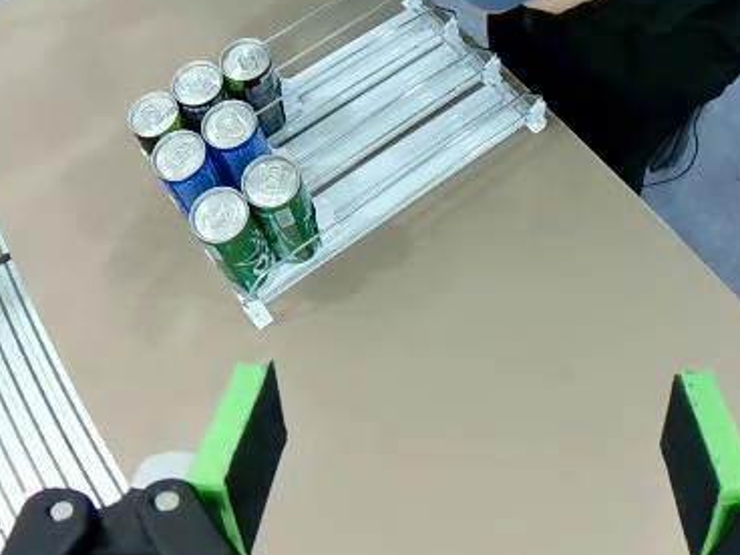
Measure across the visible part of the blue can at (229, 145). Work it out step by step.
Actual span ≈ 5.4 cm
Opposite edges: (209, 155), (262, 129)
Apparent span = √((262 - 209)² + (155 - 129)²) = 59 px
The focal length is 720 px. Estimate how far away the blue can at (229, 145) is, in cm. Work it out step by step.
Depth = focal length · actual span / apparent span = 720 · 5.4 / 59 = 65.9 cm
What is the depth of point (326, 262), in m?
0.72
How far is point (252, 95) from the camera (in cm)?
70.2
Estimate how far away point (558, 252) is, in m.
0.73
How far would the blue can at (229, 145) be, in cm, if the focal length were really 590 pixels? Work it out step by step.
Depth = focal length · actual span / apparent span = 590 · 5.4 / 59 = 54.0 cm
